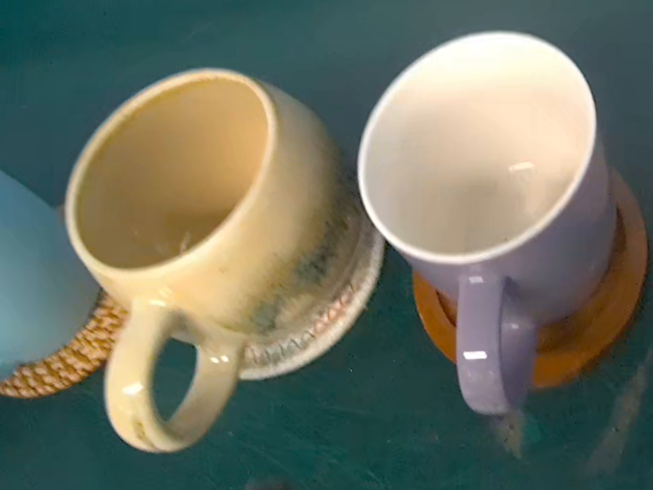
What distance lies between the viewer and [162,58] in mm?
484

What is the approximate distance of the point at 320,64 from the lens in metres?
0.413

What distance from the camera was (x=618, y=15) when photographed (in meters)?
0.323

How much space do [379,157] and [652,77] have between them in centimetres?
16.1

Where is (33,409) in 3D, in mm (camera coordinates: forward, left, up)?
(397, 128, -70)

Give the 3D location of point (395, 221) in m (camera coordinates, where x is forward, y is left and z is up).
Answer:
(0.233, -0.025, 0.008)

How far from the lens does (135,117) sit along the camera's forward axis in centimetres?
31.2

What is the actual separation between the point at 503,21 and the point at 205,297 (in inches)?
8.39

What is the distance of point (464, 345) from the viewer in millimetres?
210

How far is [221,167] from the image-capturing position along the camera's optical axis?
0.336 meters

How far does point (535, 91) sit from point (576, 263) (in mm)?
64

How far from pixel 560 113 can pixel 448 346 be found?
0.360ft

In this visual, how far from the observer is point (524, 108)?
0.813 ft

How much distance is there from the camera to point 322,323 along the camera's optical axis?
1.073 feet

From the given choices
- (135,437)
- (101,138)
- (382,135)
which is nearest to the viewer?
(382,135)

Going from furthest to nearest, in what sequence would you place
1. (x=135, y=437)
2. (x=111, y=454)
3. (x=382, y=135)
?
(x=111, y=454)
(x=135, y=437)
(x=382, y=135)

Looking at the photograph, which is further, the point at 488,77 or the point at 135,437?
the point at 135,437

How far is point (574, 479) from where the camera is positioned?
0.820 feet

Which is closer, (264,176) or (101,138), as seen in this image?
(264,176)

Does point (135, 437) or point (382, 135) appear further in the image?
point (135, 437)

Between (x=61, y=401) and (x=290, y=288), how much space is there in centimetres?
16.0

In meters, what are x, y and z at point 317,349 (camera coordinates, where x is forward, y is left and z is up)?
(0.327, 0.000, -0.043)

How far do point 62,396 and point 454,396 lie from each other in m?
0.200
